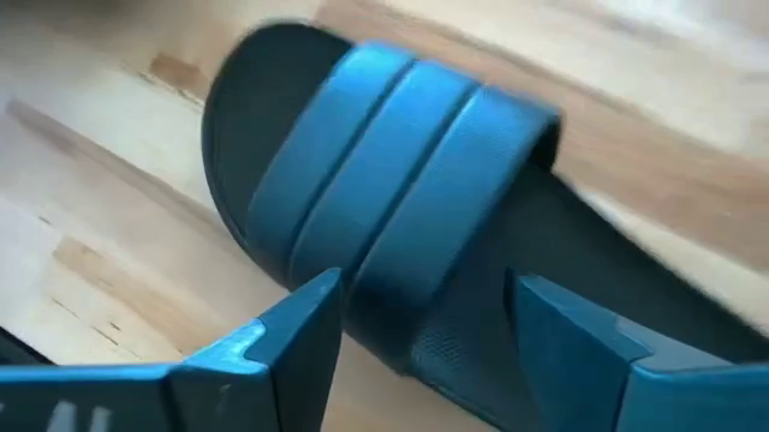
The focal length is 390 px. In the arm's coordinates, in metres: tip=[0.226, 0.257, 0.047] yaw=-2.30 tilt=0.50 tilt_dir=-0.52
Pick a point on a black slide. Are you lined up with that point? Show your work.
Black slide: at (380, 160)
Where the gripper would land: (429, 284)
Error right in the image ≈ -0.015 m
Error up in the image ≈ 0.036 m
Image right, in the arm's axes = (cos(yaw), sin(yaw)) = (cos(-2.30), sin(-2.30)) = (-0.666, -0.746)
Image up, in the arm's axes = (-sin(yaw), cos(yaw)) = (0.746, -0.666)
Move = error right × image right + error up × image up = -0.015 × (-0.666, -0.746) + 0.036 × (0.746, -0.666) = (0.037, -0.013) m
Goal = tip + move = (0.226, 0.257) + (0.037, -0.013) = (0.263, 0.244) m
Distance to move = √(0.037² + (-0.013)²) = 0.039 m
Lined up (within 0.02 m)? 0.039 ≥ 0.02, so no
